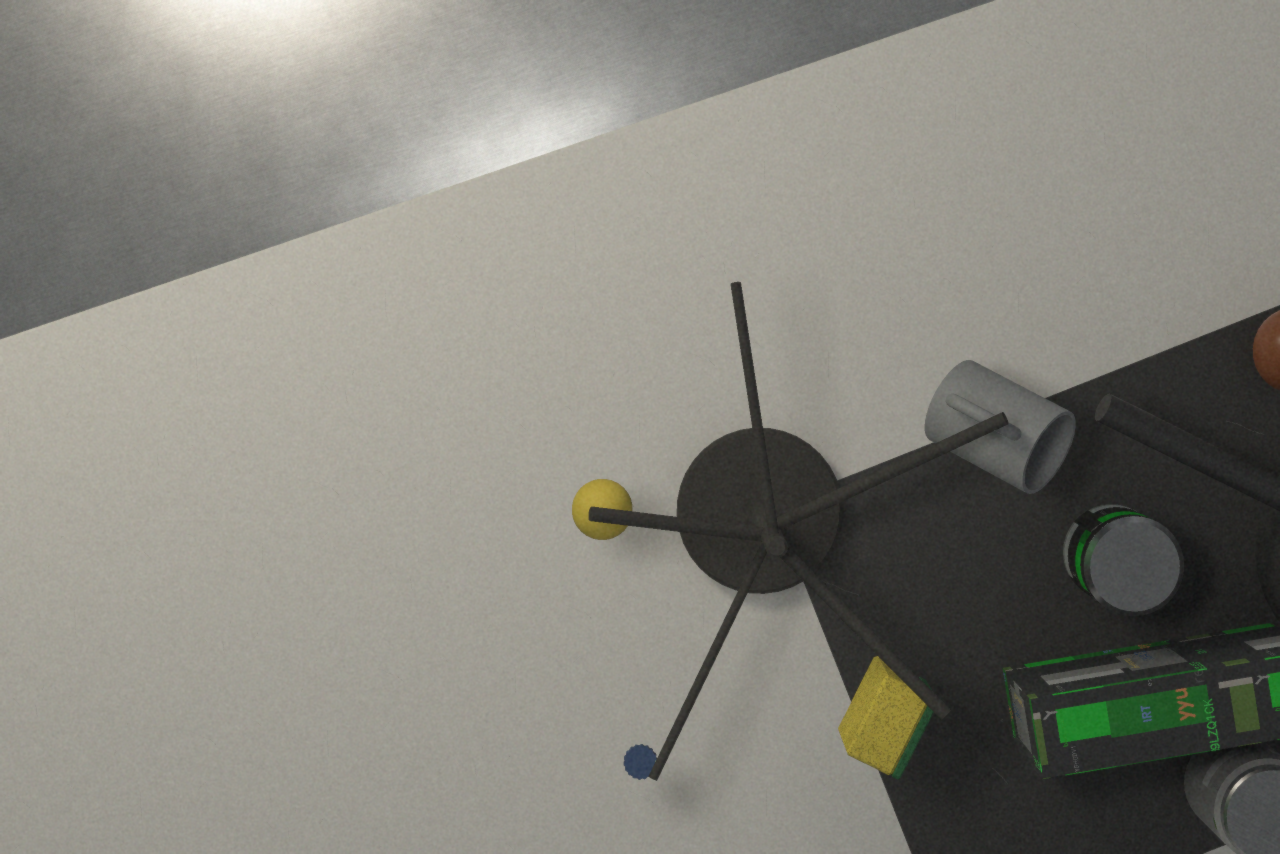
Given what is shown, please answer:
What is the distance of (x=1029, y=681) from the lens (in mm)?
2077

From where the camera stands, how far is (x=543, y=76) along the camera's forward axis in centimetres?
304.0

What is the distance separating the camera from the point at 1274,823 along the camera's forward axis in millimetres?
2025

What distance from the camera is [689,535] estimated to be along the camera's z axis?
84.19 inches

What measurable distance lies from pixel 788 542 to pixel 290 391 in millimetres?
402

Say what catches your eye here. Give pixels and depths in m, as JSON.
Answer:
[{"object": "bolt", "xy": [639, 761], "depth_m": 1.945}, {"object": "ball", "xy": [601, 499], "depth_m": 1.919}]

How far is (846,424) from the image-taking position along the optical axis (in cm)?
214.8

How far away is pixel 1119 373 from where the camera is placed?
2.145 meters

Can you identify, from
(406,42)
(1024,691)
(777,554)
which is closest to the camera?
(777,554)

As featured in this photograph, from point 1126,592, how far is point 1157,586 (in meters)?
0.023

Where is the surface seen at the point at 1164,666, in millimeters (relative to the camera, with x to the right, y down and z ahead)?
(386, 176, 2044)

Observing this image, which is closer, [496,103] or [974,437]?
[974,437]

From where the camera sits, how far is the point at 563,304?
214.2 cm

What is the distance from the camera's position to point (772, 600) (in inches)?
84.87

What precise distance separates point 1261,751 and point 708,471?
465mm

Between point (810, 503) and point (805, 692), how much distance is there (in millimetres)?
234

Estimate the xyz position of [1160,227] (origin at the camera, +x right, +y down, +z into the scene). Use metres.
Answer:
(0.401, -0.154, 2.138)

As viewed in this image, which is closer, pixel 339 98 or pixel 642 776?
pixel 642 776
